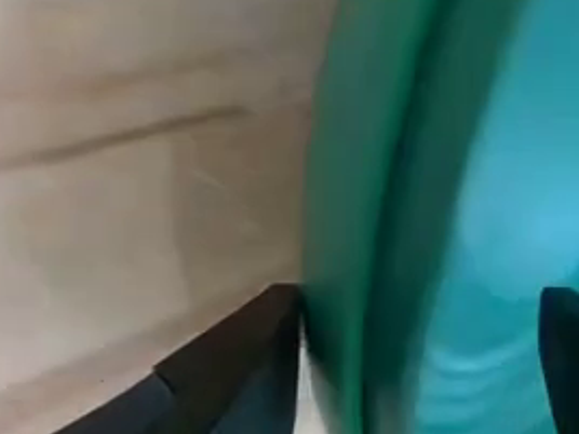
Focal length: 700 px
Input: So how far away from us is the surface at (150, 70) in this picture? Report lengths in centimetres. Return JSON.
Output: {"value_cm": 14}
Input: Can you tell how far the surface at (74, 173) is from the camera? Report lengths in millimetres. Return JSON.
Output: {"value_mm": 133}
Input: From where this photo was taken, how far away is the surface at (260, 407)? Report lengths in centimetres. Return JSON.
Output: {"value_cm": 8}
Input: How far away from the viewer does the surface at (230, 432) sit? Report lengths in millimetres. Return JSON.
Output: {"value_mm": 69}
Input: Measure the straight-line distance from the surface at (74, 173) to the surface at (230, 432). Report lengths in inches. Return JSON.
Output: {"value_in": 3}
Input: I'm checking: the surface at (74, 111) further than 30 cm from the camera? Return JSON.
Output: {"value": false}
